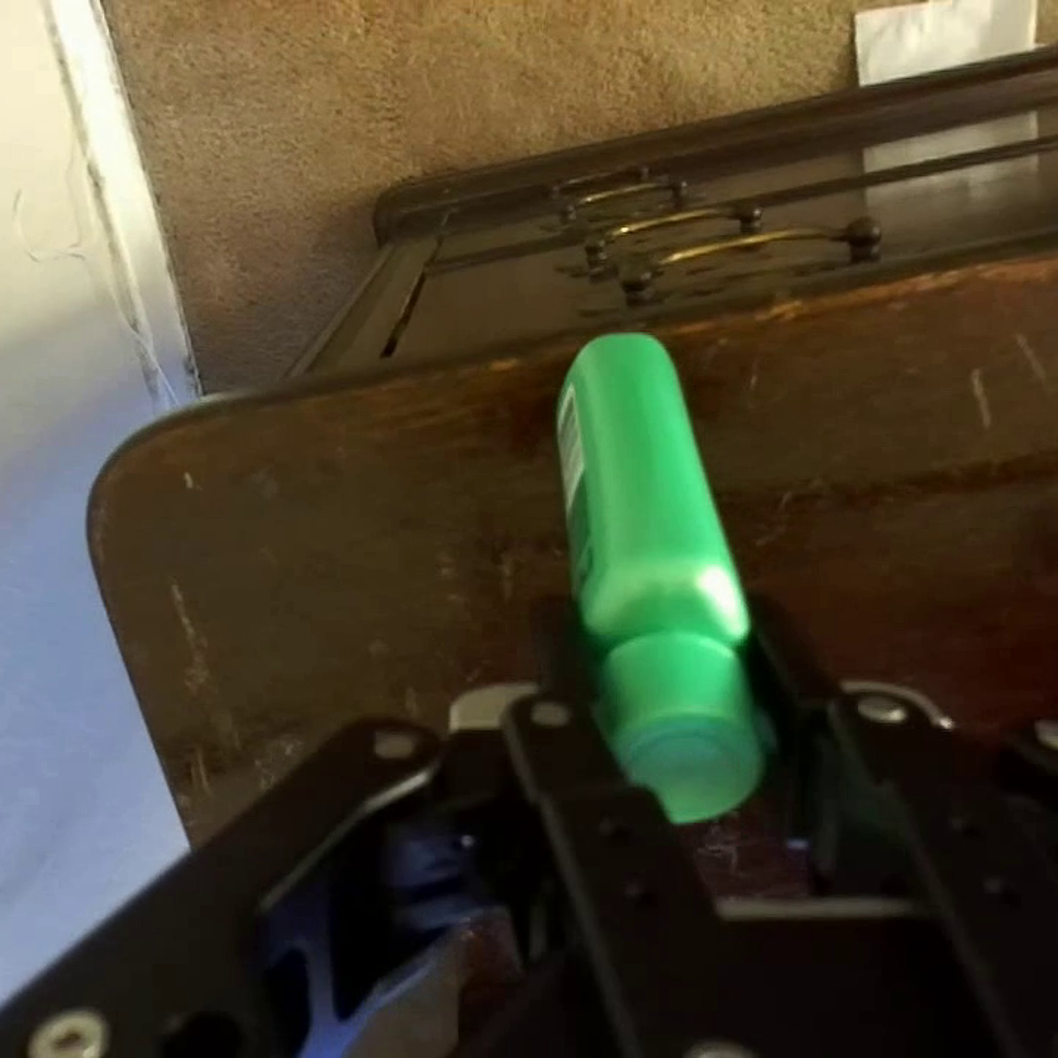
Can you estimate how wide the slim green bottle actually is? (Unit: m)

It's about 0.024 metres across.

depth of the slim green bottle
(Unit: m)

It's 0.172 metres away.

